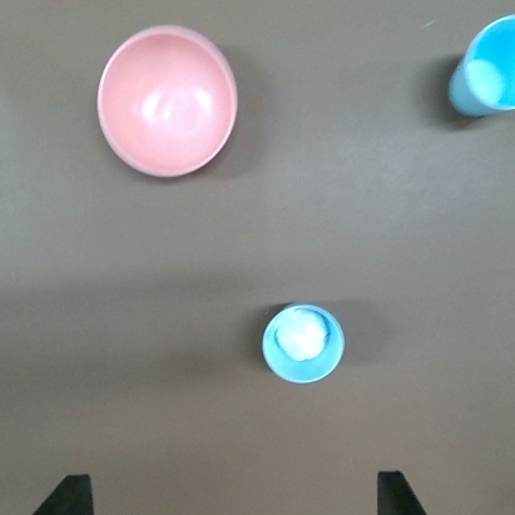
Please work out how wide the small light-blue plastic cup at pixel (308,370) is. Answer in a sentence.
I'd put it at 8.5 cm.
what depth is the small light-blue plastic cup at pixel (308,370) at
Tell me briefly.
About 51.5 cm.
